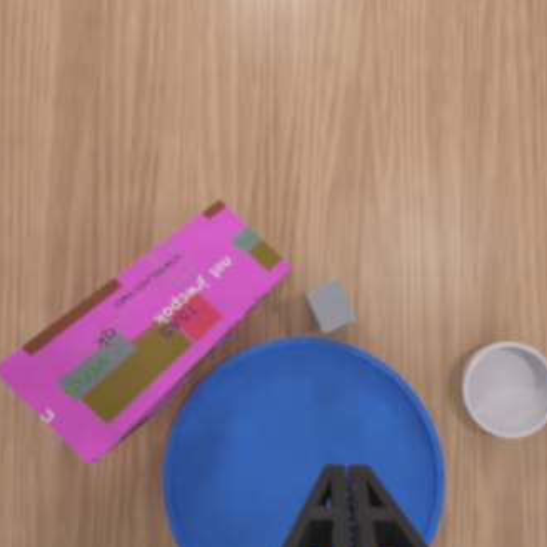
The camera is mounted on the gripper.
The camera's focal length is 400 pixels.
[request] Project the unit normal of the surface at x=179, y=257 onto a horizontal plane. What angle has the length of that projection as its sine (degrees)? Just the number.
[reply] 28
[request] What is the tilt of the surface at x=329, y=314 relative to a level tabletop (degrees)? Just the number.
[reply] 0
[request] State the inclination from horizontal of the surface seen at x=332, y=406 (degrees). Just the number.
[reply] 0
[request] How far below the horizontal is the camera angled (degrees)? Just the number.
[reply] 85
